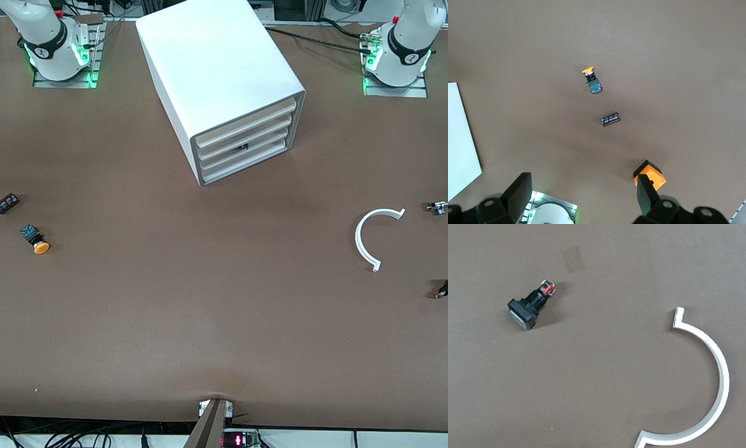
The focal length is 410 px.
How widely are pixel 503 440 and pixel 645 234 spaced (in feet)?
1.083

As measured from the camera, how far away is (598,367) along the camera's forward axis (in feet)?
1.780

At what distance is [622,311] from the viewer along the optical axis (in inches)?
21.31

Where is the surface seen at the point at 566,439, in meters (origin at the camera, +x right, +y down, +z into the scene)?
(-0.041, 0.142, 0.545)

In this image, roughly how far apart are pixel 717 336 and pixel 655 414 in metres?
0.130

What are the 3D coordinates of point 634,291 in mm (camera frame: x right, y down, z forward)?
(48, -56, 540)

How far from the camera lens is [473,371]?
0.553 meters

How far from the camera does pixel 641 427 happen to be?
53.9 centimetres

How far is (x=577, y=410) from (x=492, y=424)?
11.8 cm

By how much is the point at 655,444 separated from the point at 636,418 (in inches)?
1.65

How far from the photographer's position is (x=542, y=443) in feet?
1.794

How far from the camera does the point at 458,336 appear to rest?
21.81 inches

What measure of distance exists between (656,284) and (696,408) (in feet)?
0.557

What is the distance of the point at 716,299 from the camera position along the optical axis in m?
0.534

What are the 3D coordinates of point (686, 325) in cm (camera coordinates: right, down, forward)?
(11.3, -1.2, 52.4)

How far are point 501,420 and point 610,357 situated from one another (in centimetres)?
17.2

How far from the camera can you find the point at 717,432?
0.533m

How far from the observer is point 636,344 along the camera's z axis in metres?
0.540
